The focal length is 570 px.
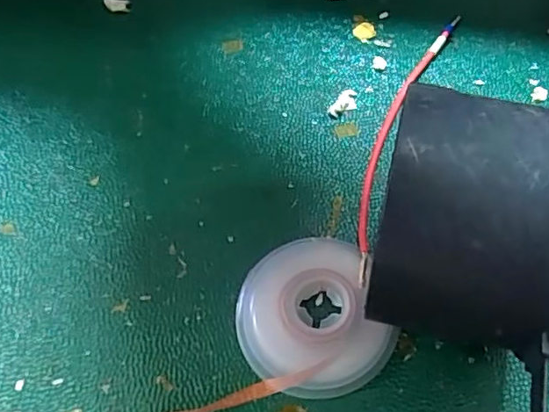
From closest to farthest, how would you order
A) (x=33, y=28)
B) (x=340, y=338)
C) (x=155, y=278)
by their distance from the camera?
(x=340, y=338)
(x=155, y=278)
(x=33, y=28)

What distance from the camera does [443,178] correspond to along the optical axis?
0.13 meters

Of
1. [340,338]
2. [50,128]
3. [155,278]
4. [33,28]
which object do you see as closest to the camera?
[340,338]

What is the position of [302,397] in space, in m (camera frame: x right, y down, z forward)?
(0.009, 0.059, 0.178)

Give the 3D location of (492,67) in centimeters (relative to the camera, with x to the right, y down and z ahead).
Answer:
(9.6, -6.1, 24.0)

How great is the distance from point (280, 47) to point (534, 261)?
0.16 metres

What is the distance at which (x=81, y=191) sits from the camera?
0.22m

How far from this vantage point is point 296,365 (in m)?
0.18

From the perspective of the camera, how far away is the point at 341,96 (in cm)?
23.4

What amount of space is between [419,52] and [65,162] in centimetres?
15.0

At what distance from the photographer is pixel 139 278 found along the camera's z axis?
20.2cm

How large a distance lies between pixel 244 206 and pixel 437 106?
3.71 inches

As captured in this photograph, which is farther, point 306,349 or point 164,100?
point 164,100

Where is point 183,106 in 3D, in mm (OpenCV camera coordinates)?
(-36, -40, 239)

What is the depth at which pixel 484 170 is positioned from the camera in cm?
12.7

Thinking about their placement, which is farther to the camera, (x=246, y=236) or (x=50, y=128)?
(x=50, y=128)

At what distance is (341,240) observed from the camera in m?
0.20

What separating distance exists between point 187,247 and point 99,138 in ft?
0.20

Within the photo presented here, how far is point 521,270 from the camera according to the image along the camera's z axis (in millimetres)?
125

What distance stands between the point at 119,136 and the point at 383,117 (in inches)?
4.06

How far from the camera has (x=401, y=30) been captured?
25.1 centimetres

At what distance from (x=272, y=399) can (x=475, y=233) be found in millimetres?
87
